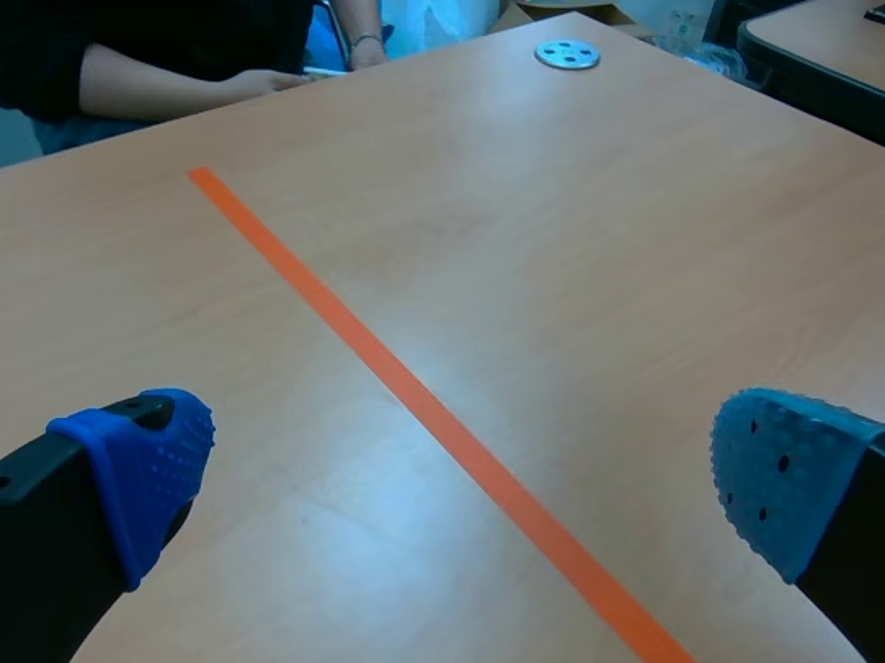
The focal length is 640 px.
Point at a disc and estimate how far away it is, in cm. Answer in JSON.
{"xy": [567, 53], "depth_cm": 75.8}
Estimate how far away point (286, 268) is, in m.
0.481
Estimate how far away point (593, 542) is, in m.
0.343
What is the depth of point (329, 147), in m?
0.598
